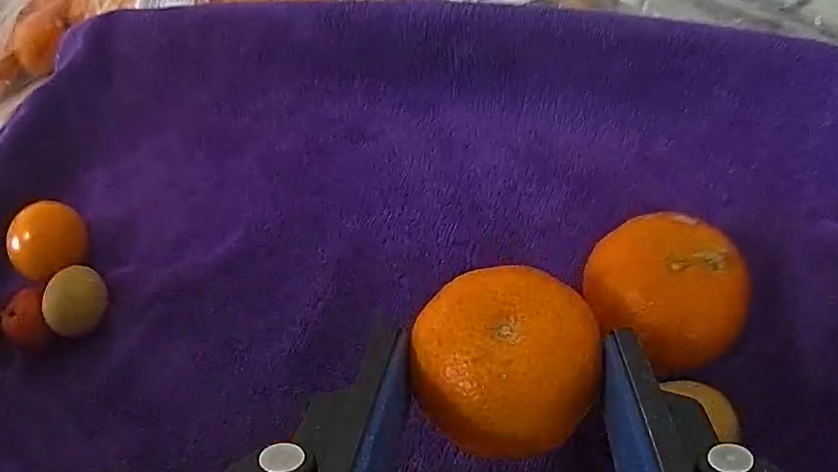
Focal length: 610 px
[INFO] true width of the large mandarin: 3.5cm.
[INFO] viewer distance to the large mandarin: 10.1cm.
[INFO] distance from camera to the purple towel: 20.7cm.
